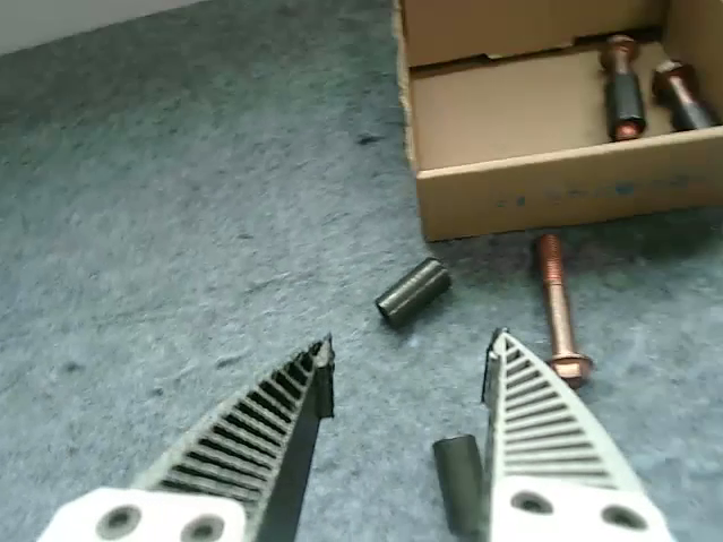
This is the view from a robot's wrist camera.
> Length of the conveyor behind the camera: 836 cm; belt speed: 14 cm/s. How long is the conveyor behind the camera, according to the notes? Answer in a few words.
836 cm
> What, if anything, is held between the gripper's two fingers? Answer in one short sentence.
The gripper is open and isn't holding anything between its fingers.
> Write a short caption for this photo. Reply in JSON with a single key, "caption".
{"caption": "An open gripper over a mottled grey-green surface with bolts, dark sleeves and a cardboard box"}
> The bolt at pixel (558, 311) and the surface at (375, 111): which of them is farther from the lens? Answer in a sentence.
Out of the bolt at pixel (558, 311) and the surface at (375, 111), the one further from the camera is the surface at (375, 111).
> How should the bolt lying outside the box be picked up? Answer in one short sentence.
Grip it across its shank, with the fingers closing from either side.
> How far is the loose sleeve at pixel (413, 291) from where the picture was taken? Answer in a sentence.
From where the picture was taken, the loose sleeve at pixel (413, 291) is about 0.234 m away.
